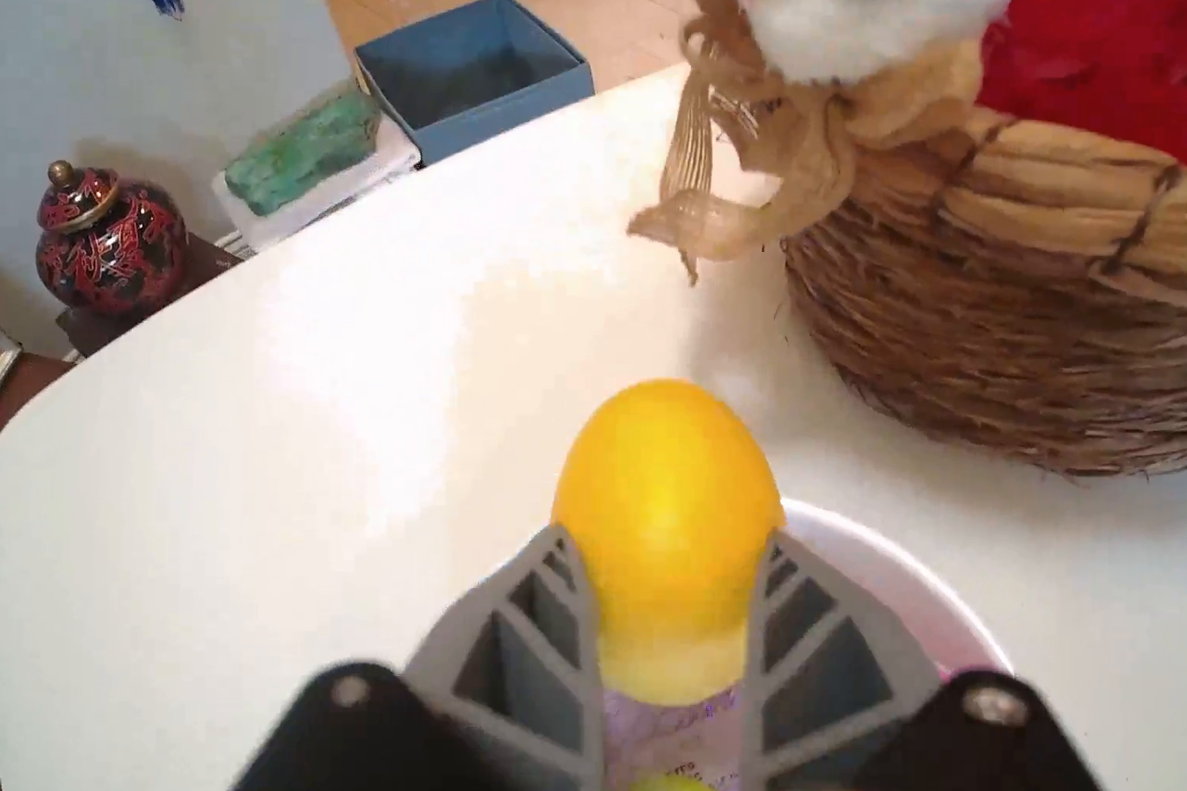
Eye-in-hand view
The distance between the lens and the yellow egg at [667, 502] is 11.5 centimetres.
The physical length of the yellow egg at [667, 502] comes to roughly 5.2 centimetres.
The true width of the yellow egg at [667, 502] is 3.4 centimetres.
